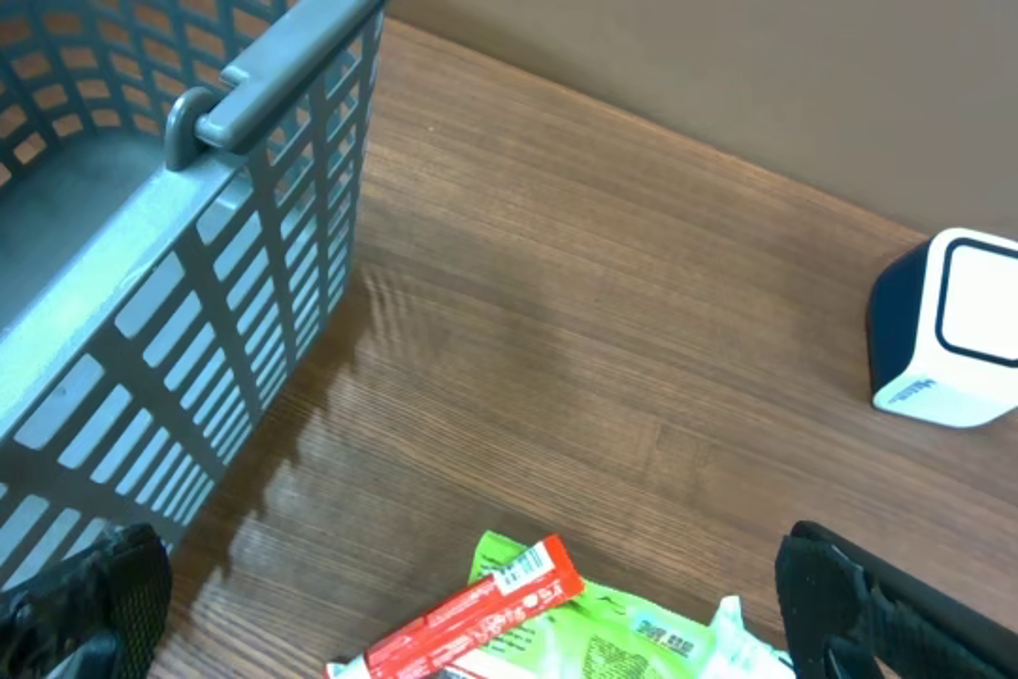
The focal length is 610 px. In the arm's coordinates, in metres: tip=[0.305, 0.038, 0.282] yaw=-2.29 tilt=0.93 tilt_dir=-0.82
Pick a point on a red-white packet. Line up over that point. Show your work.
Red-white packet: at (536, 583)
Going straight down, the gripper lands at: (408, 622)
Error right in the picture ~ 0.068 m
Error up in the picture ~ 0.020 m
Picture right, in the arm's axes = (cos(yaw), sin(yaw)) = (cos(-2.29), sin(-2.29)) = (-0.659, -0.752)
Picture up, in the arm's axes = (-sin(yaw), cos(yaw)) = (0.752, -0.659)
Move = error right * picture right + error up * picture up = 0.068 * (-0.659, -0.752) + 0.020 * (0.752, -0.659) = (-0.030, -0.064) m
Goal = tip + move = (0.305, 0.038) + (-0.030, -0.064) = (0.275, -0.026) m
Distance to move = sqrt((-0.030)**2 + (-0.064)**2) = 0.071 m
Lined up already (within 0.02 m)? 0.071 >= 0.02, so no
